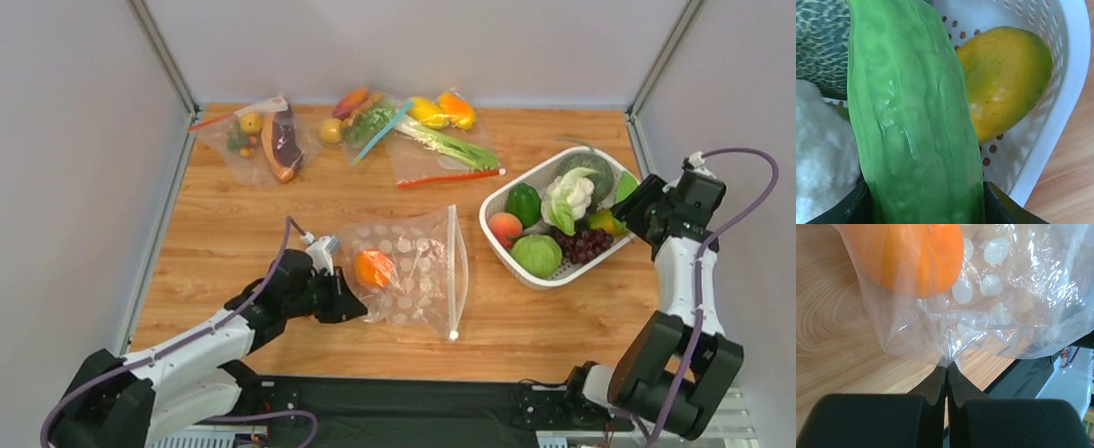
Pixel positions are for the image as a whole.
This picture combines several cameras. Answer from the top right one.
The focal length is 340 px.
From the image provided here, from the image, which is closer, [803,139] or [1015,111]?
[803,139]

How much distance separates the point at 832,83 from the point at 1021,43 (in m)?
0.117

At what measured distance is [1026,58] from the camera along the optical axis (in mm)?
202

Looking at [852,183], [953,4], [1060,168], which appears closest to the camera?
[852,183]

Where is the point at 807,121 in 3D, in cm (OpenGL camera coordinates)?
(-7.1, -0.5, -17.0)

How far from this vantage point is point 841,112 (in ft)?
0.734

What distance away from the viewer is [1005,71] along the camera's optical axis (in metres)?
0.201

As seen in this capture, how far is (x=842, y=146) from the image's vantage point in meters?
0.188

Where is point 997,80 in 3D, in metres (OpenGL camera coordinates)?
(0.031, 0.018, -0.202)

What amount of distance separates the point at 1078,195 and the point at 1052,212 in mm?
23

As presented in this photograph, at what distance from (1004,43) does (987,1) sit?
7.5 cm

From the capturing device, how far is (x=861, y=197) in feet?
0.387

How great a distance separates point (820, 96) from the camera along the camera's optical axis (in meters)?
0.204

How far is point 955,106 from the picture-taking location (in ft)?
0.400

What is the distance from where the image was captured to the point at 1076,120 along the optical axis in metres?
0.253

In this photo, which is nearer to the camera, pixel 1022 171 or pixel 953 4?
pixel 1022 171

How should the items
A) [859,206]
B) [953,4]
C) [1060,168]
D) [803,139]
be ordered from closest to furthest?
[859,206], [803,139], [1060,168], [953,4]

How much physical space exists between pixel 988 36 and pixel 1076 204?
14.2cm

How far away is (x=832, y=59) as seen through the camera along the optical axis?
0.196 m

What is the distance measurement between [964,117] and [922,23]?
37 mm

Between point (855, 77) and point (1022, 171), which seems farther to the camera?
point (1022, 171)

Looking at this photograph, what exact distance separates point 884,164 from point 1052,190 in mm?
178

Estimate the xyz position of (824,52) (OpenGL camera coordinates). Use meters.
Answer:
(-0.069, 0.034, -0.193)
